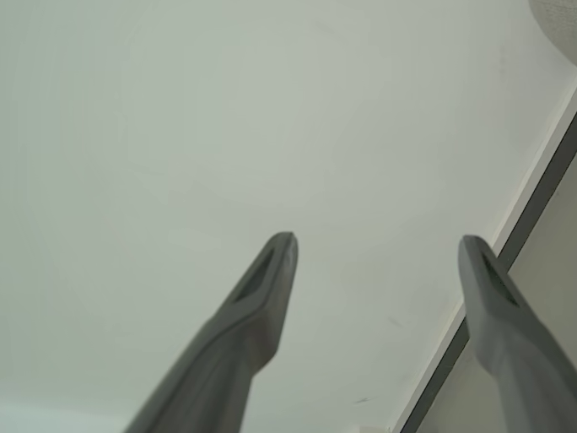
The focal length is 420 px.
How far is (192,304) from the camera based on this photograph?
2.917 feet

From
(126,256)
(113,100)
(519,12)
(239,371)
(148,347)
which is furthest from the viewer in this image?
(148,347)

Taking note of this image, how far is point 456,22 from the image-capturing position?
57.5 cm

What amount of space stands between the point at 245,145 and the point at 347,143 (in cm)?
16.6

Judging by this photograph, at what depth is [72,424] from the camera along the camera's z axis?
1.10 meters

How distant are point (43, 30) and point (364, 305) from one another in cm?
69.8

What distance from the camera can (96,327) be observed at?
0.94 m

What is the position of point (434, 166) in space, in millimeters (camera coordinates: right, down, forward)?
(253, -89, 694)

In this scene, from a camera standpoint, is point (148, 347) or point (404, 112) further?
point (148, 347)

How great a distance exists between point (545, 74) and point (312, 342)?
2.314 feet

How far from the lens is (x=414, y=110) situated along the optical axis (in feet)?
2.13

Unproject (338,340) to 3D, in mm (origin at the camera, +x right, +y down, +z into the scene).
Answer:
(110, 277, 923)

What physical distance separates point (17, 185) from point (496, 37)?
80.4 cm

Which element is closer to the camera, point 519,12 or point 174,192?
point 519,12

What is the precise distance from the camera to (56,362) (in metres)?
0.99

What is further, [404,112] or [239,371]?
[404,112]

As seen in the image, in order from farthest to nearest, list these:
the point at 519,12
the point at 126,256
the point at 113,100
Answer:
the point at 126,256
the point at 113,100
the point at 519,12

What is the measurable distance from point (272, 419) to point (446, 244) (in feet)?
2.15

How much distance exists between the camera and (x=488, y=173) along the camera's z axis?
2.267 ft

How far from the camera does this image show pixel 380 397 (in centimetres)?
102.3

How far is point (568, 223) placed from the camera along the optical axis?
2.111ft

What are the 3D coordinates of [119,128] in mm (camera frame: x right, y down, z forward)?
(-255, -136, 710)

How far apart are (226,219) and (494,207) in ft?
1.63
